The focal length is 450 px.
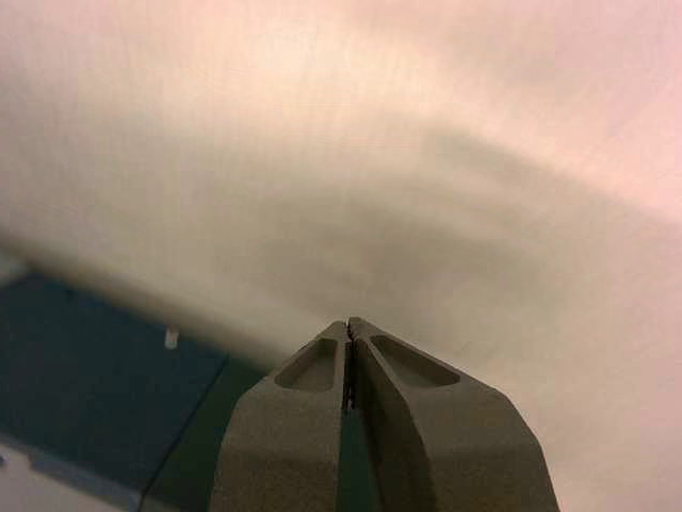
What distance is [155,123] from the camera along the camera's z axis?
7.11 inches

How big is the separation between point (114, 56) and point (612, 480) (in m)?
0.28

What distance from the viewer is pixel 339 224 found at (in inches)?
7.32

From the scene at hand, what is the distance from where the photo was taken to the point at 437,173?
0.17m

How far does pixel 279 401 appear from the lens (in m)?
0.08

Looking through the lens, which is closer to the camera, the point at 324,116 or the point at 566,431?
the point at 324,116

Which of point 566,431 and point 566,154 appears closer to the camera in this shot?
point 566,154

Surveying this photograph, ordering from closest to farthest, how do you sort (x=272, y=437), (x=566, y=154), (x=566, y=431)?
(x=272, y=437) < (x=566, y=154) < (x=566, y=431)

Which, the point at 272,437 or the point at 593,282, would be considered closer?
the point at 272,437

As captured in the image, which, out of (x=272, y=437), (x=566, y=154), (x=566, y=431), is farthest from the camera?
(x=566, y=431)

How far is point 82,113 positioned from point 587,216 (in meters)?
0.20

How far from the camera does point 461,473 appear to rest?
0.232ft

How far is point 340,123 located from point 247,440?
0.420 ft

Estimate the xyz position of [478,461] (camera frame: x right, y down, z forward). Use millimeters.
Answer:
(21, 32, 71)

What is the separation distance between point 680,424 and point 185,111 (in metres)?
0.24

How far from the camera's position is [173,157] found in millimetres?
185

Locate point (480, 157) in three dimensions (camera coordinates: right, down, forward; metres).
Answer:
(0.051, -0.036, 0.168)

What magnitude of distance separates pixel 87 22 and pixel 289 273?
12.7 centimetres

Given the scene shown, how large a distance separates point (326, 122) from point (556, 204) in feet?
0.30

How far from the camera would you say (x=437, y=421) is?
0.08 meters

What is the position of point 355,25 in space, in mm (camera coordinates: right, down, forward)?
(5, -80, 158)

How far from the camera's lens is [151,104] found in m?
0.18

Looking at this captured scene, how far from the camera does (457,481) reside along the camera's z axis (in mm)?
70
